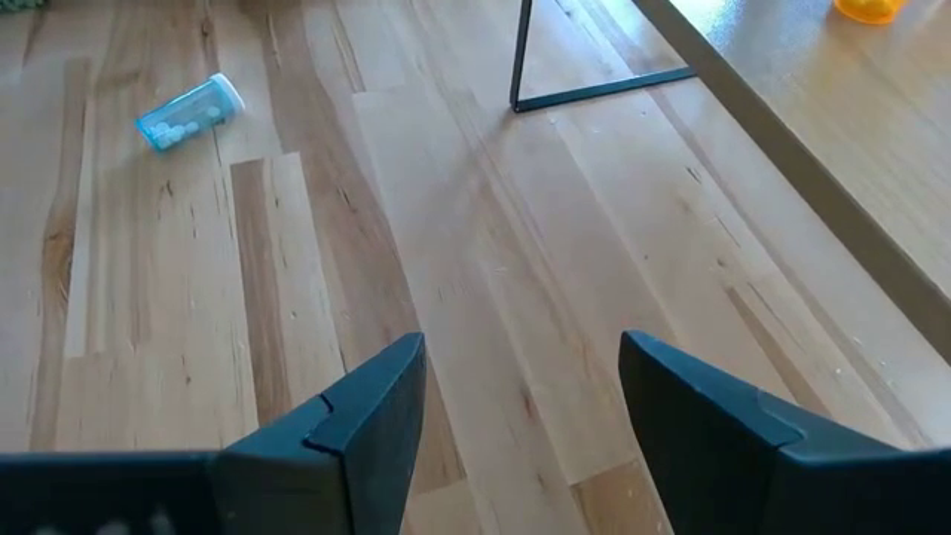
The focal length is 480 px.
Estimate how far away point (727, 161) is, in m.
0.341
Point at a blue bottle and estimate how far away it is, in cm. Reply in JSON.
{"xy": [186, 110], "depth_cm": 31.0}
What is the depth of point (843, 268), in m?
0.300
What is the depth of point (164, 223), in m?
0.283
